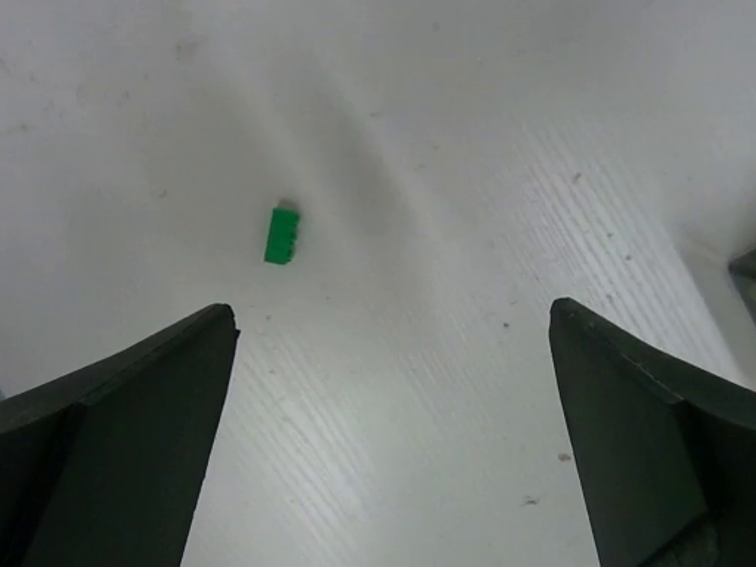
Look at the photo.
What is the lateral distance, with direction, from the gripper tips to the bright green lego located at 285,219? I need it in inches.
Answer: 1.9 left
How far is it, along the gripper's heading, from the fingertips to the bright green lego located at 285,219? I need it in inches.
Answer: 3.4
